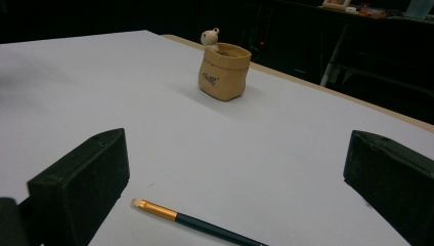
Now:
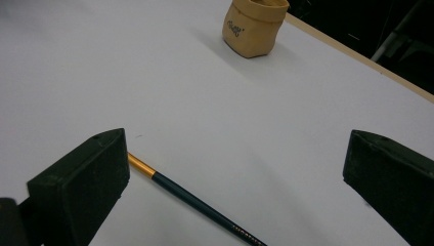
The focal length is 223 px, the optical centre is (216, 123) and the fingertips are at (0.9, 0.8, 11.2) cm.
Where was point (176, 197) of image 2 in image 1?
[203, 232]
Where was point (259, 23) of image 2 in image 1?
[230, 71]
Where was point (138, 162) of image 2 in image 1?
[160, 208]
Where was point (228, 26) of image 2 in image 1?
[204, 77]
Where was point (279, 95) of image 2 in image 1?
[262, 127]
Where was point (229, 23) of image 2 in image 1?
[204, 74]
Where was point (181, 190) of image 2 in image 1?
[206, 224]
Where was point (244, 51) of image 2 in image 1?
[221, 96]
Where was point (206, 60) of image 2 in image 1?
[191, 109]
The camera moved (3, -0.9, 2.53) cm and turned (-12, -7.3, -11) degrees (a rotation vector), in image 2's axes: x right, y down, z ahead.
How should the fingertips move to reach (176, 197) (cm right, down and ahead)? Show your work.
Same point in image 1: (203, 232)
Lens distortion: small
With the camera's turn undone = (203, 232) rotated by (12, 7.3, 11) degrees = (217, 177)
Parallax in x = 217 − 176 = 41 px
Pixels from centre = 217 − 216 = 1 px
Depth = (focal length × move right − pixels from centre × move ahead) ÷ parallax = (223 × 3 − 1 × 2.53) ÷ 41 = (669 − 2.53) ÷ 41 = 666.47 ÷ 41 = 16.3 cm
Right of the camera = (x − centre x) × depth ÷ focal length = (176 − 216) × 16.3 ÷ 223 = -2.9 cm
Down from the camera = (y − centre y) × depth ÷ focal length = (197 − 123) × 16.3 ÷ 223 = 5.4 cm
From the fingertips = (right, down, depth) − fingertips = (-2.9, 5.4, 16.3) − (0.9, 0.8, 11.2) = (-3.8, 4.6, 5.1) cm
Between the fingers? no
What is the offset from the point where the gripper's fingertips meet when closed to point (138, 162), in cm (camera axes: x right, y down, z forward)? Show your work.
Same point in image 1: (160, 208)
Lens distortion: small
With the camera's turn undone = (160, 208) rotated by (12, 7.3, 11) degrees = (182, 148)
Parallax in x = 182 − 138 = 44 px
Pixels from centre = 182 − 216 = -34 px
Depth = (focal length × move right − pixels from centre × move ahead) ÷ parallax = (223 × 3 − (-34) × 2.53) ÷ 44 = (669 − (-86.02)) ÷ 44 = 755.02 ÷ 44 = 17.2 cm
Right of the camera = (x − centre x) × depth ÷ focal length = (138 − 216) × 17.2 ÷ 223 = -6.0 cm
Down from the camera = (y − centre y) × depth ÷ focal length = (162 − 123) × 17.2 ÷ 223 = 3.0 cm
From the fingertips = (right, down, depth) − fingertips = (-6.0, 3.0, 17.2) − (0.9, 0.8, 11.2) = (-6.9, 2.2, 6.0) cm
Between the fingers? no
